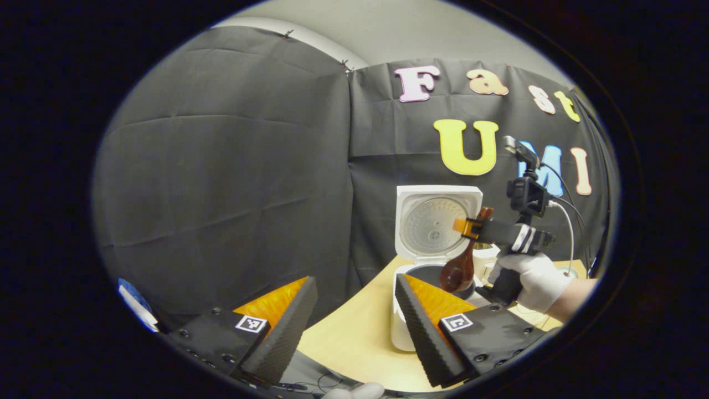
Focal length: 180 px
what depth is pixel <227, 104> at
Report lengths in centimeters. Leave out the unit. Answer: 48.3
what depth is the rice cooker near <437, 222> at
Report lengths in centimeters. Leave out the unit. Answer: 48.0
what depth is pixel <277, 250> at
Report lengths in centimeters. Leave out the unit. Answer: 73.1
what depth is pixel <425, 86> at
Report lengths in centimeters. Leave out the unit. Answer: 83.7
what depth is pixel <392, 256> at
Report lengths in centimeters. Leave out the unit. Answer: 106.6
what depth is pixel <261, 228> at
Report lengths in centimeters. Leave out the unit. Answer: 67.4
